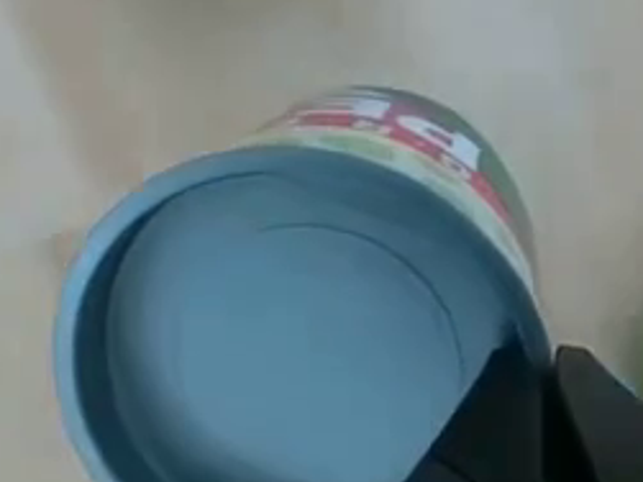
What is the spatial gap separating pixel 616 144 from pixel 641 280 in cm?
3.7

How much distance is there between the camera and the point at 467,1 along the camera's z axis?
8.33 inches

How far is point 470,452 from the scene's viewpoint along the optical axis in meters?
0.074

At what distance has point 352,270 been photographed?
0.114 m

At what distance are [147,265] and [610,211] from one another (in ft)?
0.456

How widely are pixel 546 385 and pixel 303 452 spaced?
4.2cm

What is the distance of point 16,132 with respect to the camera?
264 millimetres

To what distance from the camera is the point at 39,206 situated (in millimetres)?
265

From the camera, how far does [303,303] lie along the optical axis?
0.116m

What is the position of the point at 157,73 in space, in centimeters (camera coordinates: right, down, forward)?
(-4.0, -4.2, 21.6)

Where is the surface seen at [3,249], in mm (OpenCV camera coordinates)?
(-94, 3, 266)

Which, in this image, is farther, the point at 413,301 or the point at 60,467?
the point at 60,467

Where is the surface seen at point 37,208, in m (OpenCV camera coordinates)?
(-0.084, -0.010, 0.265)

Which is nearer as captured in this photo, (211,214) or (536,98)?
(211,214)

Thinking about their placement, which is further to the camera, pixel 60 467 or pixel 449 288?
pixel 60 467

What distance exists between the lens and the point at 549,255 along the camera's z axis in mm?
216

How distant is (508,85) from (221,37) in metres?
0.074

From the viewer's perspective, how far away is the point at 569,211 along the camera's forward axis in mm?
215

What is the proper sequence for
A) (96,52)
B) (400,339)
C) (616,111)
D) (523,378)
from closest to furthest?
1. (523,378)
2. (400,339)
3. (616,111)
4. (96,52)

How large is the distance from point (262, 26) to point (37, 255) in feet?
0.345

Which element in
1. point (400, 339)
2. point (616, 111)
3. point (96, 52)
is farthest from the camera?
point (96, 52)

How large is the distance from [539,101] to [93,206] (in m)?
0.138

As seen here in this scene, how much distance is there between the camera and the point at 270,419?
12.1 cm
